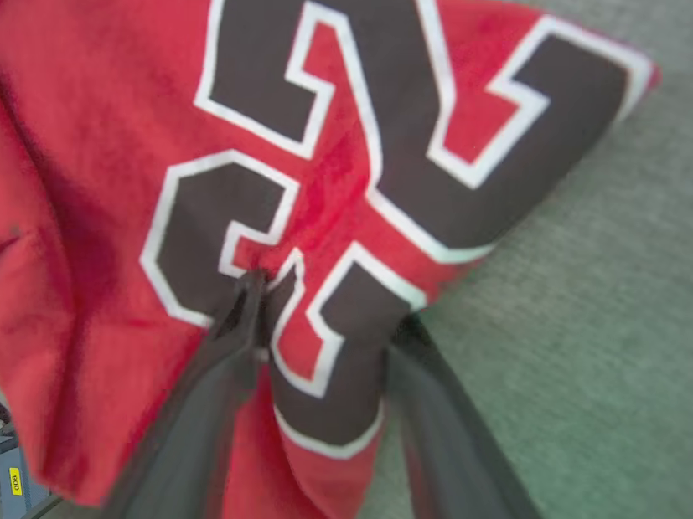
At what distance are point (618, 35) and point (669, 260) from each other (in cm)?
3.7

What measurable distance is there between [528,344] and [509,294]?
0.010m

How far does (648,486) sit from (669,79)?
70mm

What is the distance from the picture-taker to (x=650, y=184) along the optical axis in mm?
68

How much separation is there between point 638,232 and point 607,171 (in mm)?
11

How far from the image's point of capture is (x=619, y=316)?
7.3 cm

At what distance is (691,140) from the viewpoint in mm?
65

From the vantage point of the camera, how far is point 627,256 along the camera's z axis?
71mm

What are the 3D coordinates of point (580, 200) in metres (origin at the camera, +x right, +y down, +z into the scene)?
(0.039, -0.010, 0.072)

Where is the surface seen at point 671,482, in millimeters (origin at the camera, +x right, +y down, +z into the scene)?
(58, 40, 75)

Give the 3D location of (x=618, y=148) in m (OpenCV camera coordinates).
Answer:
(0.044, -0.018, 0.069)

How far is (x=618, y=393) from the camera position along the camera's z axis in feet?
0.248

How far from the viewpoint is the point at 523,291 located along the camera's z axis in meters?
0.080

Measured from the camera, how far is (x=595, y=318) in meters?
0.075

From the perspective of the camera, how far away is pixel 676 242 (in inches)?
2.67

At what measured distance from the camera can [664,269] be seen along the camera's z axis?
6.9 cm

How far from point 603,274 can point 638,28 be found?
0.039 m

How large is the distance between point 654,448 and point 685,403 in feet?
0.033
